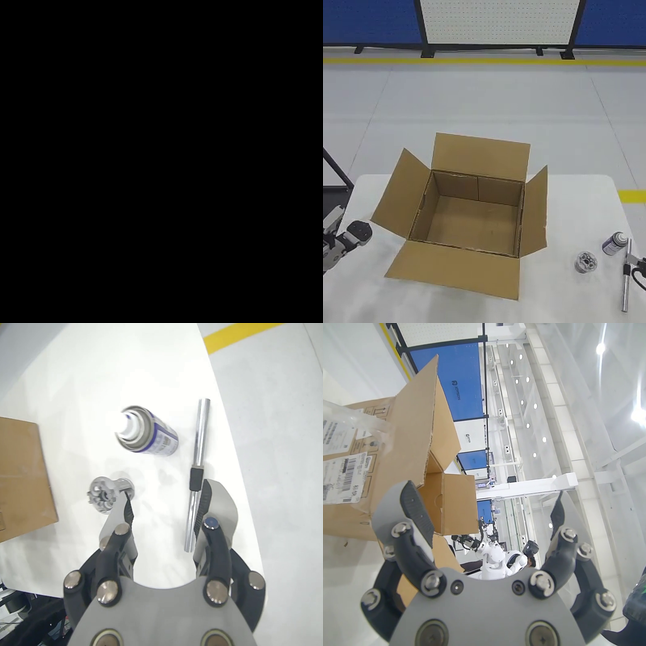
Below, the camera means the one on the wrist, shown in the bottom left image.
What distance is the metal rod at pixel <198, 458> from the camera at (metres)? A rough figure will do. 0.20
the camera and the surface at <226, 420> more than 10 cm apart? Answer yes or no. yes
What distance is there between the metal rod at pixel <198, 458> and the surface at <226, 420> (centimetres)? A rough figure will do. 6
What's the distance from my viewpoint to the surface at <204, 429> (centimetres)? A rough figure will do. 19
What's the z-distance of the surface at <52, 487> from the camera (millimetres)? 343
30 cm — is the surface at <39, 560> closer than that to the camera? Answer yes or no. no
